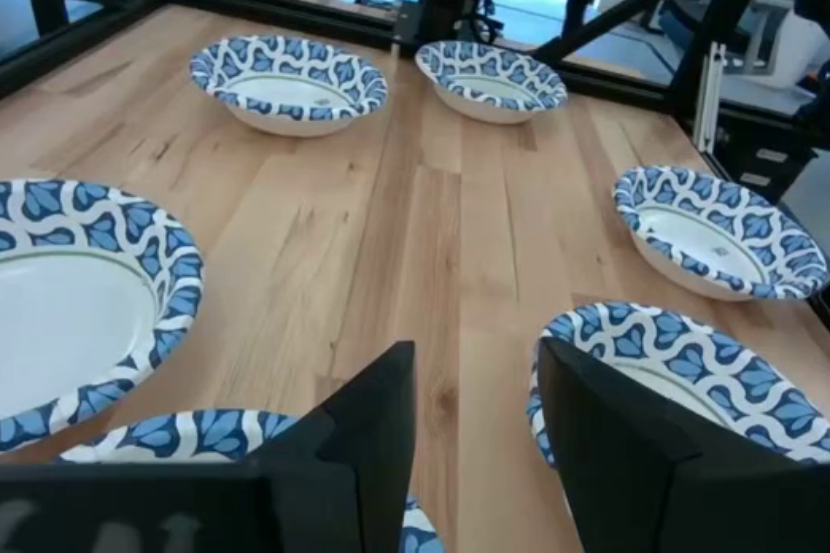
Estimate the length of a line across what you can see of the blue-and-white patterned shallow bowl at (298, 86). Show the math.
Actual size ≈ 17.9 cm
Opposite edges: (191, 75), (387, 96)
Apparent size = sqrt((387 - 191)^2 + (96 - 75)^2) = 197 px
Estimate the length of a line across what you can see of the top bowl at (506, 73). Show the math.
Actual size ≈ 17.0 cm
Opposite edges: (419, 68), (564, 100)
Apparent size = sqrt((564 - 419)^2 + (100 - 68)^2) = 148 px
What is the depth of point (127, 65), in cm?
52.7
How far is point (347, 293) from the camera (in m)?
0.348
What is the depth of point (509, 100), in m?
0.557
